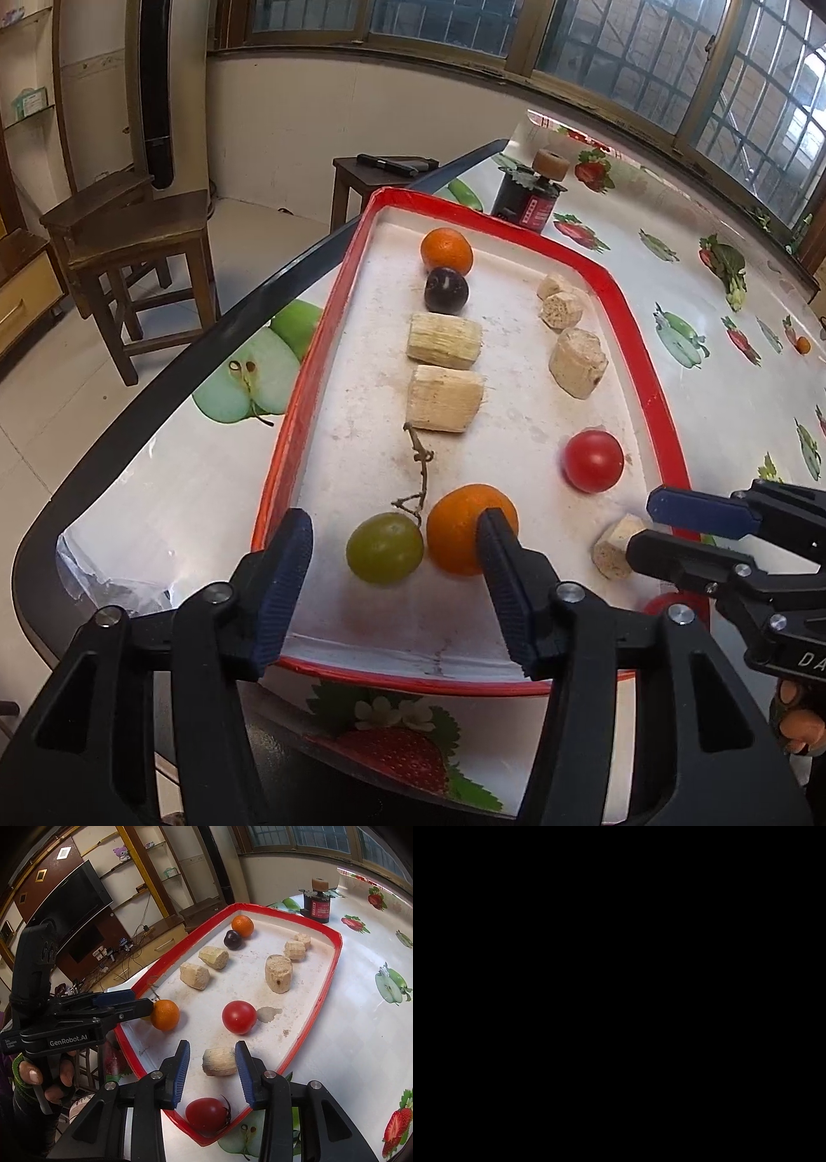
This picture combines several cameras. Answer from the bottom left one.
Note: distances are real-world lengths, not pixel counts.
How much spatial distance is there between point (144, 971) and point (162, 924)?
1.70 metres

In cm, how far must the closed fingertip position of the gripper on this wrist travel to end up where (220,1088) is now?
4.1

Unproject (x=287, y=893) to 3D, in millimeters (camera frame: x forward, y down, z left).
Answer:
(1229, -1157, -804)

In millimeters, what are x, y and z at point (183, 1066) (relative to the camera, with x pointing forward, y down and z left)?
(98, 41, 17)

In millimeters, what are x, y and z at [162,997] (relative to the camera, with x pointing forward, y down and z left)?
(218, -9, 67)

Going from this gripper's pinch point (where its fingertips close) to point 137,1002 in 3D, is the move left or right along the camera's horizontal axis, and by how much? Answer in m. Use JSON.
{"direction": "left", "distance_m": 0.073}

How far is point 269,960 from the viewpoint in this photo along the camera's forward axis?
0.16 meters

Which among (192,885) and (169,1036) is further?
(192,885)

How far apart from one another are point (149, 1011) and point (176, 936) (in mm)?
1647

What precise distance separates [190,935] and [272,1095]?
0.24 meters

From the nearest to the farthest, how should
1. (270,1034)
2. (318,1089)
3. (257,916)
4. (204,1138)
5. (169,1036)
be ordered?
(318,1089), (204,1138), (270,1034), (169,1036), (257,916)

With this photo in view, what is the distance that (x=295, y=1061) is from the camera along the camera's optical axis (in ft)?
0.41

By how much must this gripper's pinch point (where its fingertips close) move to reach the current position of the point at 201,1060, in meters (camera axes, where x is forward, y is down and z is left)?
(0.023, 0.020, 0.010)

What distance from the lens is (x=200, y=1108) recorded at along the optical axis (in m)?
0.10

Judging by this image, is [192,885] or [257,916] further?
[192,885]

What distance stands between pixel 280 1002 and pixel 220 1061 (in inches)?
3.66

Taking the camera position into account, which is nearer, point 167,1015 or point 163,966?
point 167,1015

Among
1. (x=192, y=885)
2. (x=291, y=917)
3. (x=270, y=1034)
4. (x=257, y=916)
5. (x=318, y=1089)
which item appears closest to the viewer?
(x=318, y=1089)

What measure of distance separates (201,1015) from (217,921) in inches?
6.99

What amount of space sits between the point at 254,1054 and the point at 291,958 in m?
0.13

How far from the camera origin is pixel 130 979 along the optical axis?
0.26m

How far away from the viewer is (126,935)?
1664 mm

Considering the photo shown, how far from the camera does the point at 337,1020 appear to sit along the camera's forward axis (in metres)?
0.13

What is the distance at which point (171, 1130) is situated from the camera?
0.386 feet

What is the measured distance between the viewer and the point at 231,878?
135.8 cm

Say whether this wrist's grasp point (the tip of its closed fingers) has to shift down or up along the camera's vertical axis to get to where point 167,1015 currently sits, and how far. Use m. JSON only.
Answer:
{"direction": "up", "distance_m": 0.025}

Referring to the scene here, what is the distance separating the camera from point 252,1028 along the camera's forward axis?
0.14m
